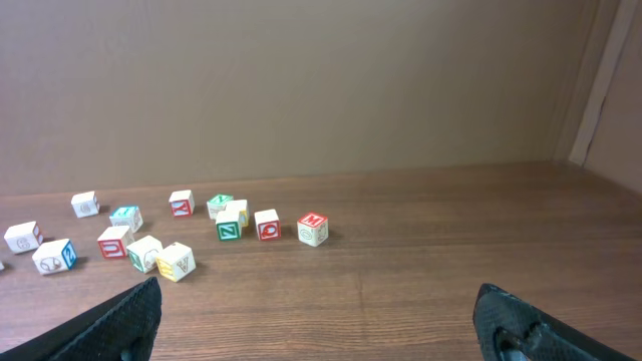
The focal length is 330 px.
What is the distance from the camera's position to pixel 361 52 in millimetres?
546

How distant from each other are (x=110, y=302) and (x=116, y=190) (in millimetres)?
632

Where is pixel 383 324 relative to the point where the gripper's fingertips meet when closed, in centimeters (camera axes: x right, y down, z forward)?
(6.2, 10.2, 21.2)

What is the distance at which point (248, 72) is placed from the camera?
0.552 meters

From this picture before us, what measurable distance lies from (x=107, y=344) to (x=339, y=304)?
0.934 feet

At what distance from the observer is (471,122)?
0.607m

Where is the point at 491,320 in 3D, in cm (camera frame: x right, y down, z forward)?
(4.6, 3.8, 8.6)

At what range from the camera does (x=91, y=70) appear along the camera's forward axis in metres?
0.539

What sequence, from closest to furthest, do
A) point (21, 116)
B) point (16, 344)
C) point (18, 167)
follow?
point (16, 344) → point (21, 116) → point (18, 167)

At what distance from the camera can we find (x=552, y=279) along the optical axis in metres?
0.348

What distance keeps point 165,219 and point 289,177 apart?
22.9 cm

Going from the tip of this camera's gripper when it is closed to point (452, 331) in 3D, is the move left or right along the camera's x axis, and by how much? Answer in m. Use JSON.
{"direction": "right", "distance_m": 0.124}

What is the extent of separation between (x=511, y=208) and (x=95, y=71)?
0.700m

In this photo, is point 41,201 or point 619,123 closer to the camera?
point 619,123

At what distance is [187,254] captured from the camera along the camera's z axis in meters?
0.379

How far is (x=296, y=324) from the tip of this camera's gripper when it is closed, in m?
0.243

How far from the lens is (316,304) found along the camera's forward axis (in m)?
0.334

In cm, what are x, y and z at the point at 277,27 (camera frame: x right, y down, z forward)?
(-6.6, -24.6, 52.5)

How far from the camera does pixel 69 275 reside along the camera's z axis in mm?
395

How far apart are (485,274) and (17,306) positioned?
51.6 cm

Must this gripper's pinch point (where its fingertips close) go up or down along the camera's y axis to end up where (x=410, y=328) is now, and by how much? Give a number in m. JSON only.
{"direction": "down", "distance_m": 0.104}

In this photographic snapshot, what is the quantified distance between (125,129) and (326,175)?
374 millimetres

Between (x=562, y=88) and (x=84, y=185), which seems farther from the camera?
(x=84, y=185)

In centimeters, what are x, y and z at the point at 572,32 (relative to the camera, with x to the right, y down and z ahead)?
(43.1, -24.9, 54.6)

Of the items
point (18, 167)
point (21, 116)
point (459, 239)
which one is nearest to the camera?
point (459, 239)

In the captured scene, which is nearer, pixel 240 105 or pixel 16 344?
pixel 16 344

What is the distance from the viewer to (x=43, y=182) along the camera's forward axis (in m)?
0.617
